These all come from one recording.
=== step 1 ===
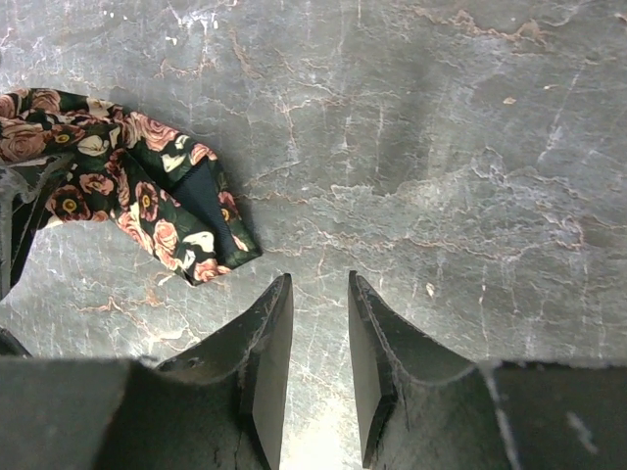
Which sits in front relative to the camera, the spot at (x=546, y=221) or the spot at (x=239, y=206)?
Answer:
spot at (x=546, y=221)
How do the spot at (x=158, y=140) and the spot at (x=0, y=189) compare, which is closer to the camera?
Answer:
spot at (x=0, y=189)
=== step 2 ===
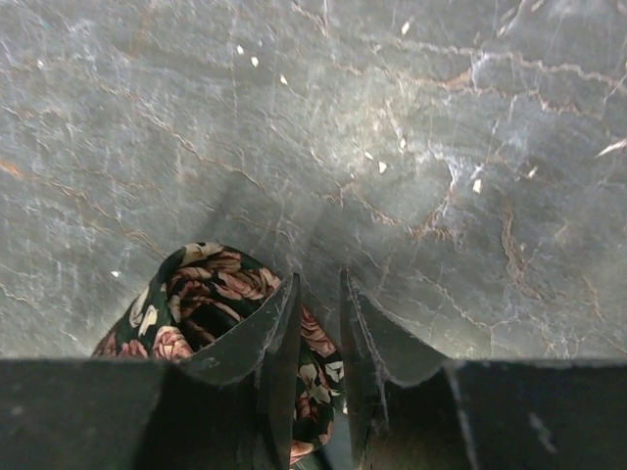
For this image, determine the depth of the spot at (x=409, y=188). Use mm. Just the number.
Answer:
141
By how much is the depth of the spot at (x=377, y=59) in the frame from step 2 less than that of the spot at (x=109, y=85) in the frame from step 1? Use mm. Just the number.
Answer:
132
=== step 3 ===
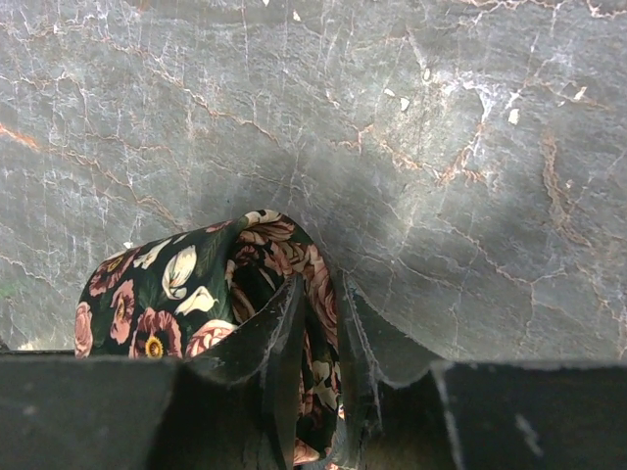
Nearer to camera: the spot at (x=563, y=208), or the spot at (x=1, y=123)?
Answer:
spot at (x=563, y=208)
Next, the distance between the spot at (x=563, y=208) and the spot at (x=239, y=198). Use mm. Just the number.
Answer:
112
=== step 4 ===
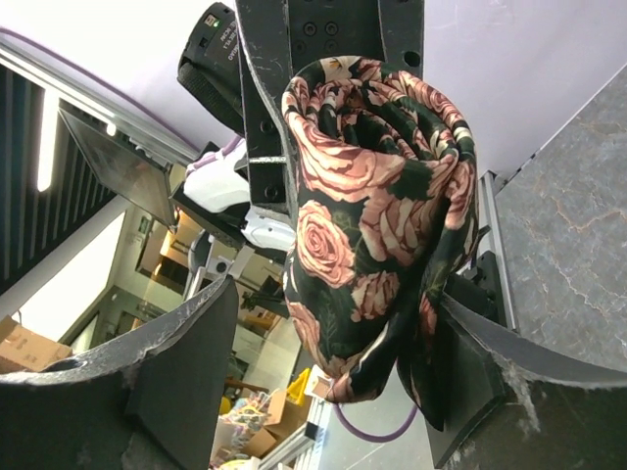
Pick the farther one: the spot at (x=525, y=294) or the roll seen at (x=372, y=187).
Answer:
spot at (x=525, y=294)
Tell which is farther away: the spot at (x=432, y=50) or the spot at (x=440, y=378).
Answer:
spot at (x=432, y=50)
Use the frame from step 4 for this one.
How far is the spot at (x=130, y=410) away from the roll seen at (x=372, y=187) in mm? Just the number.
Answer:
62
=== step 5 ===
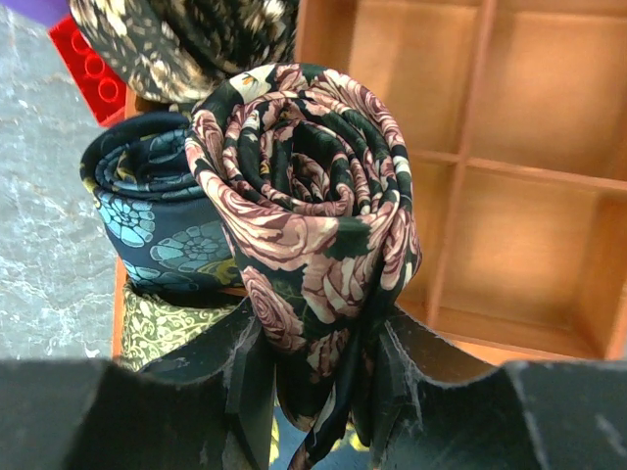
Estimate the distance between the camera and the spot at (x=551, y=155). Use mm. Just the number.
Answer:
225
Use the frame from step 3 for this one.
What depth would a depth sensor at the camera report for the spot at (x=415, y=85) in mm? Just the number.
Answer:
125
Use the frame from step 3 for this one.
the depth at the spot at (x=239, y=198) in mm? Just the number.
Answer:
168
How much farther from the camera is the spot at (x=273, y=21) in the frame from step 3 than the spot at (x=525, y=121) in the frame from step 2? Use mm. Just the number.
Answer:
23
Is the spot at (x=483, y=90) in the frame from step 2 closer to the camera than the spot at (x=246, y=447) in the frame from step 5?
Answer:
Nope.
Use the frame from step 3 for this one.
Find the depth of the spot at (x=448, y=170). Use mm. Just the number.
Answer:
126
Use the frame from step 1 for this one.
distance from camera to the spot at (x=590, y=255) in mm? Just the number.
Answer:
135
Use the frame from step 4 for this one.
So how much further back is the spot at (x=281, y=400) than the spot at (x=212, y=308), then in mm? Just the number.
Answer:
2862
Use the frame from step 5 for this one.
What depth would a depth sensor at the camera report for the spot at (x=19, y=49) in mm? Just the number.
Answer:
285
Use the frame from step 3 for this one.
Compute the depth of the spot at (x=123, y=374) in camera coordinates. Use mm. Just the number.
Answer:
34
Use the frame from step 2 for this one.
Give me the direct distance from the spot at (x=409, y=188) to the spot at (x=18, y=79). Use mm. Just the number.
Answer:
204
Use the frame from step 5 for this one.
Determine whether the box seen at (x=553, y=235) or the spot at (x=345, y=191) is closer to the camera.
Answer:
spot at (x=345, y=191)
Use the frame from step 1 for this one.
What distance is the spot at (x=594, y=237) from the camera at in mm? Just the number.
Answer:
134
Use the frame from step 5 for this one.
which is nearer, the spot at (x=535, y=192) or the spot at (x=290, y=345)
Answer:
spot at (x=290, y=345)
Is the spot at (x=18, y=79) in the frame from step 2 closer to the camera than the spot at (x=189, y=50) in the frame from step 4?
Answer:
Yep.
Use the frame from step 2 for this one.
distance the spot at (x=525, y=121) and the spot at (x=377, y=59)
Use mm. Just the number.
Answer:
49
